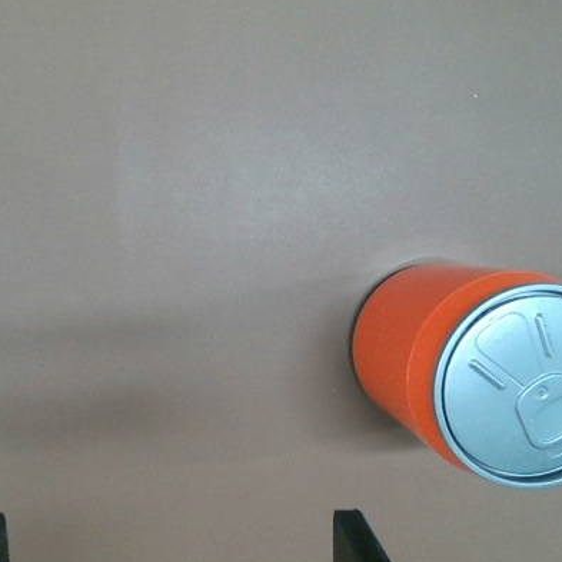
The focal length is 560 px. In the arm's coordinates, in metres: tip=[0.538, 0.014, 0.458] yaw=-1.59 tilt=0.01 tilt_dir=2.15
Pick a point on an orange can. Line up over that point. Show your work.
Orange can: pixel (491, 381)
Where the gripper would land: (197, 321)
Error right in the picture ≈ 0.240 m
Error up in the picture ≈ -0.028 m
Picture right, in the arm's axes = (cos(yaw), sin(yaw)) = (cos(-1.59), sin(-1.59)) = (-0.019, -1.000)
Picture up, in the arm's axes = (-sin(yaw), cos(yaw)) = (1.000, -0.019)
Move = error right * picture right + error up * picture up = 0.240 * (-0.019, -1.000) + (-0.028) * (1.000, -0.019) = (-0.033, -0.239) m
New position = tip + move = (0.538, 0.014) + (-0.033, -0.239) = (0.505, -0.225) m
Distance to move = sqrt((-0.033)^2 + (-0.239)^2) = 0.241 m
Lined up to begin with (within 0.02 m)? 0.241 >= 0.02, so no
